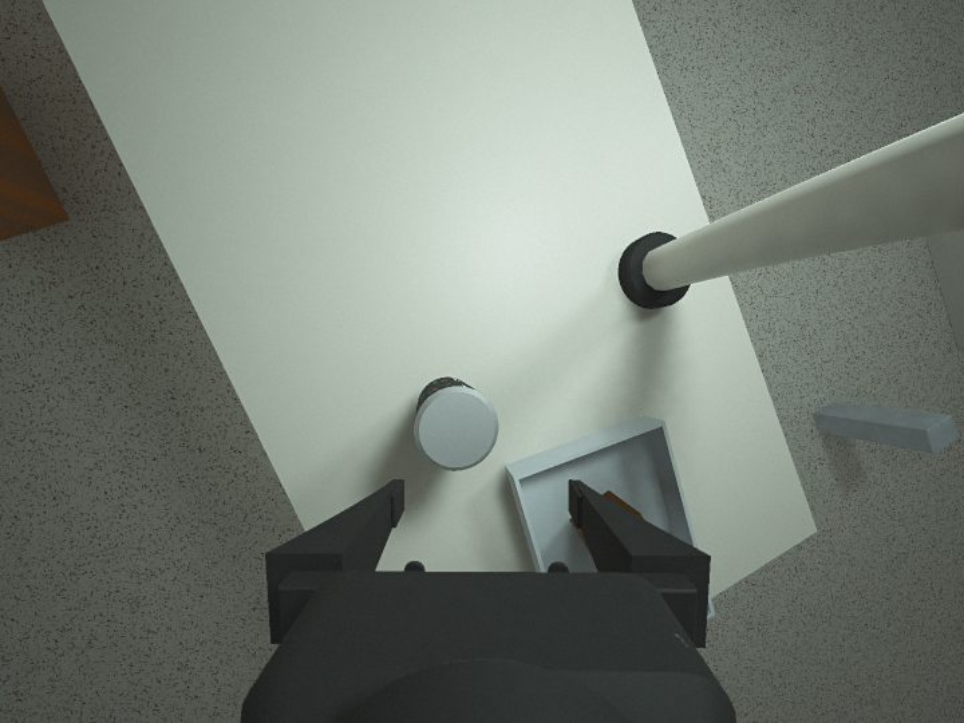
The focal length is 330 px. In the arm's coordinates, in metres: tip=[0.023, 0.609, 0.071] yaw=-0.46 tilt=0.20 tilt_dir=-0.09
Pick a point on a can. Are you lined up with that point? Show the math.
Can: at (454, 425)
Where the gripper would land: (458, 432)
Offset right in the picture ≈ -0.004 m
Offset up in the picture ≈ 0.006 m
Picture right, in the arm's axes = (cos(yaw), sin(yaw)) = (cos(-0.46), sin(-0.46)) = (0.896, -0.444)
Picture up, in the arm's axes = (-sin(yaw), cos(yaw)) = (0.444, 0.896)
Move = offset right · picture right + offset up · picture up = -0.004 · (0.896, -0.444) + 0.006 · (0.444, 0.896) = (-0.001, 0.007) m
Goal = tip + move = (0.023, 0.609) + (-0.001, 0.007) = (0.022, 0.616) m
Length of the move = √((-0.001)² + 0.007²) = 0.007 m
Lined up (within 0.02 m)? 0.007 < 0.02, so yes
